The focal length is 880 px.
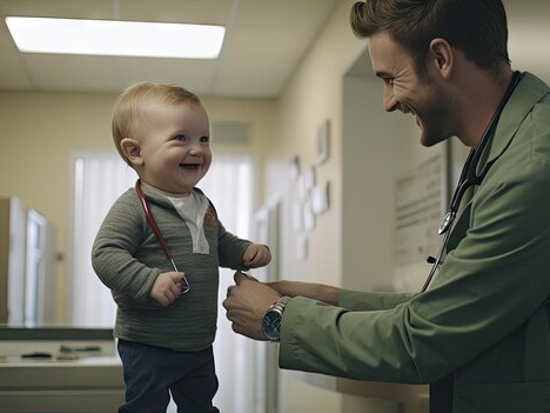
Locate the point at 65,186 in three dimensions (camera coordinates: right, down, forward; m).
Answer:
(-1.51, -0.14, 6.34)

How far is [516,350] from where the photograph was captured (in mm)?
1174

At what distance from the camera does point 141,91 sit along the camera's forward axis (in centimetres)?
144

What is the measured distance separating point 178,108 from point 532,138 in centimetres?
57

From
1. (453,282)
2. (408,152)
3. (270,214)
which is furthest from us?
(270,214)

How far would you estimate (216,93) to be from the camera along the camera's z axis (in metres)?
6.32

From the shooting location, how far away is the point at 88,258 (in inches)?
248

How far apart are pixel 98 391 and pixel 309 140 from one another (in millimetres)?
3112

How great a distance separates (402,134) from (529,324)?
2938 millimetres

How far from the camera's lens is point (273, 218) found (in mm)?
6079

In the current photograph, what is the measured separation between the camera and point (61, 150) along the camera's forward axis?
250 inches

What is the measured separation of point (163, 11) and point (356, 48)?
1049 millimetres

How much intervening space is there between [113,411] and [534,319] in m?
1.28

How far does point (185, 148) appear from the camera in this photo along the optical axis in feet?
4.61

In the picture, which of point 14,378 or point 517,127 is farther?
point 14,378

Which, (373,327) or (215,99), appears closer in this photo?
(373,327)

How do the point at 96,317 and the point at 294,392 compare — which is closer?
the point at 294,392

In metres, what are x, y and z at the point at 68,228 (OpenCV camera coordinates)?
(-1.48, 0.16, 6.31)

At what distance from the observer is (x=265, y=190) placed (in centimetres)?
658

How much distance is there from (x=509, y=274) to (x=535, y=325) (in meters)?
0.09

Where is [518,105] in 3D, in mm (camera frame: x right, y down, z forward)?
(351, -146, 1258)

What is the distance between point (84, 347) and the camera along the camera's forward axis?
2819 mm

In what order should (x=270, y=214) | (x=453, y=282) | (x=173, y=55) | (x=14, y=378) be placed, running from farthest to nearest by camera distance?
(x=270, y=214), (x=173, y=55), (x=14, y=378), (x=453, y=282)
